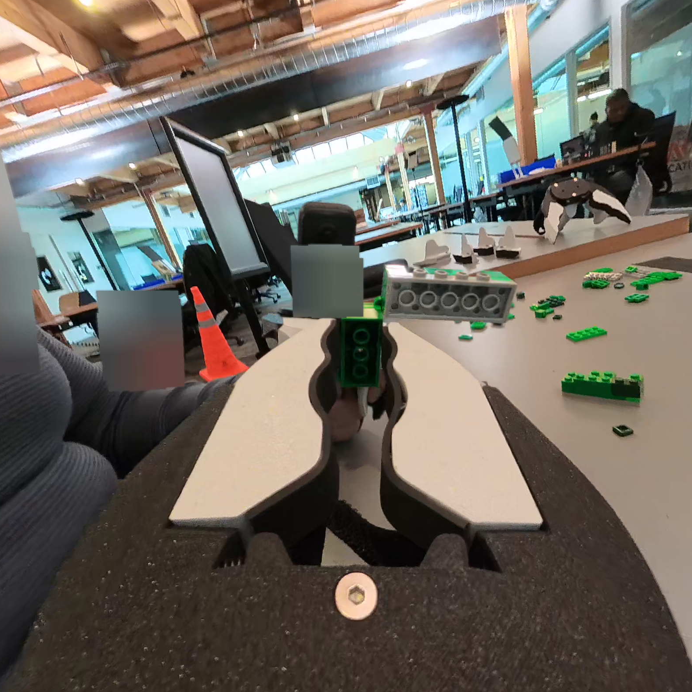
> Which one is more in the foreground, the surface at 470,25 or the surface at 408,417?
the surface at 408,417
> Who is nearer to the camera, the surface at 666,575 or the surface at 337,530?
the surface at 666,575
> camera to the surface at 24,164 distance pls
474 cm
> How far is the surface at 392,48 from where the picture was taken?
443 cm
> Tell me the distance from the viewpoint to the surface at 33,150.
441 cm
